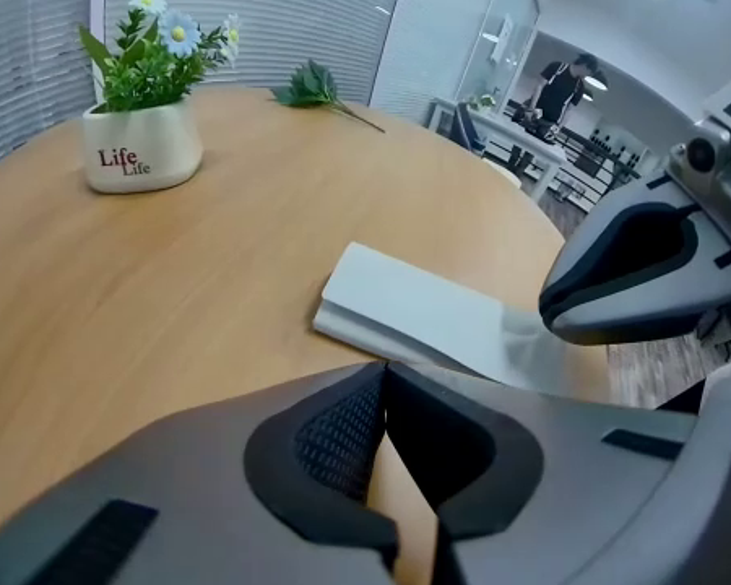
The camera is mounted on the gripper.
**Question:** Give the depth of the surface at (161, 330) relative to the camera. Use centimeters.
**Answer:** 12.8

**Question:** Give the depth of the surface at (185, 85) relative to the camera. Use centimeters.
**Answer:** 15.0

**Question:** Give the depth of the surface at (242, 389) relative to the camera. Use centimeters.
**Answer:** 12.4

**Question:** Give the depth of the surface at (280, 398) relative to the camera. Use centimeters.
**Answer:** 7.7

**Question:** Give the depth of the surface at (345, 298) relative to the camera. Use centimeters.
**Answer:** 14.9

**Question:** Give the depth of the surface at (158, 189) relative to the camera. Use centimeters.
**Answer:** 19.4

